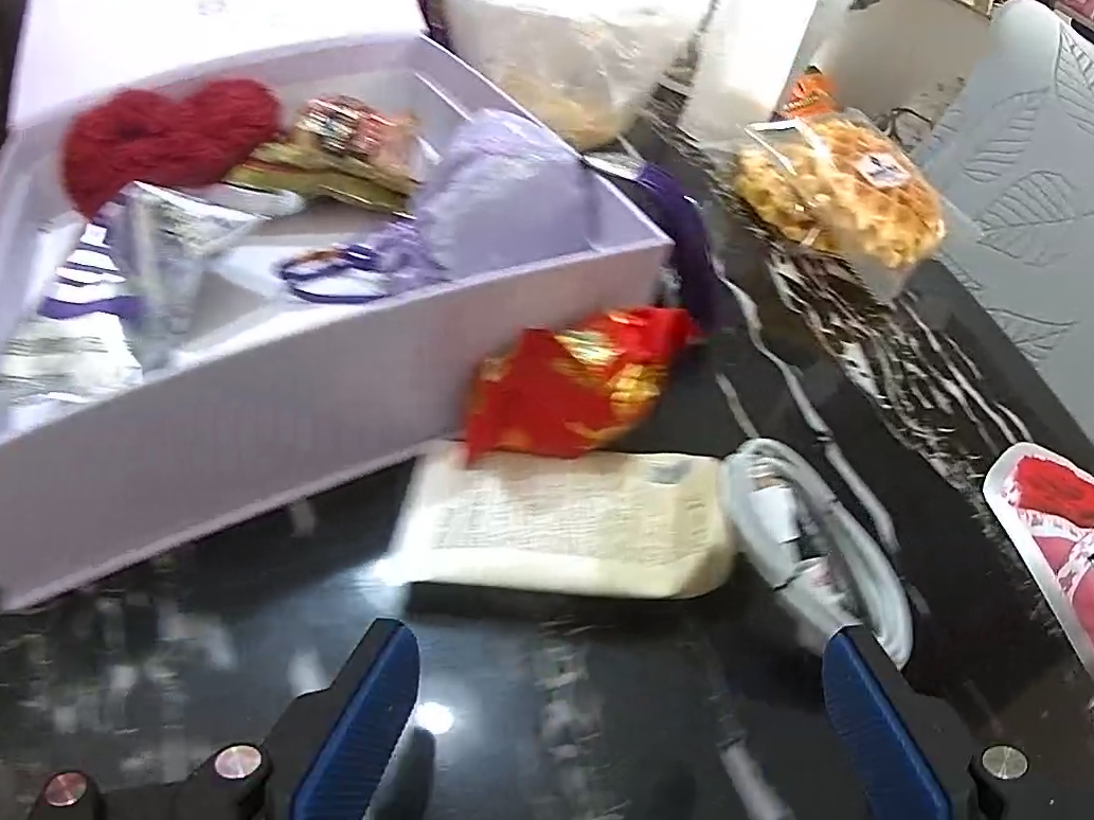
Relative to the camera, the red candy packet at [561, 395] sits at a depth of 0.164 m.
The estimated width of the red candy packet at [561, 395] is 0.033 m.
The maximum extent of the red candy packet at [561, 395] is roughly 0.057 m.
